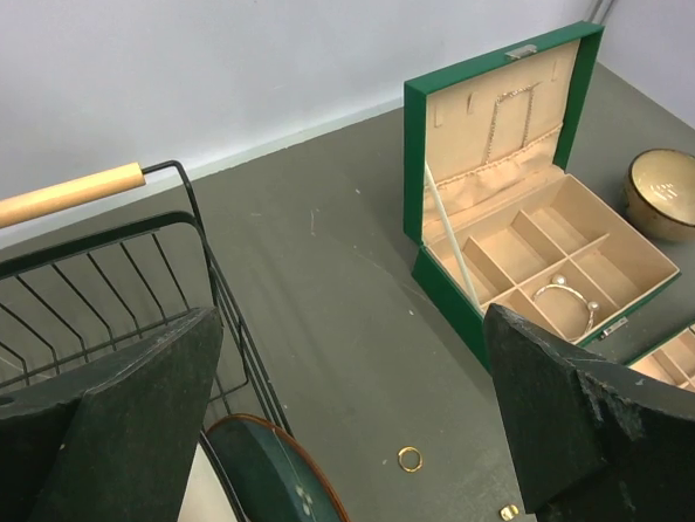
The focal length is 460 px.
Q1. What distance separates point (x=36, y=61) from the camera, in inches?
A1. 17.4 inches

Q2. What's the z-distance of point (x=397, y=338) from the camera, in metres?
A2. 0.494 metres

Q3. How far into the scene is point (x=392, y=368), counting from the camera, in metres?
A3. 0.474 metres

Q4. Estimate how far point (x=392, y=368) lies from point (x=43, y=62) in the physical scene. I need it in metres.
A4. 0.464 metres

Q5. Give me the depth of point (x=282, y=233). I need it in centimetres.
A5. 56.4 centimetres

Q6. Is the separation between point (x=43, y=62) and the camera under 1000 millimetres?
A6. Yes

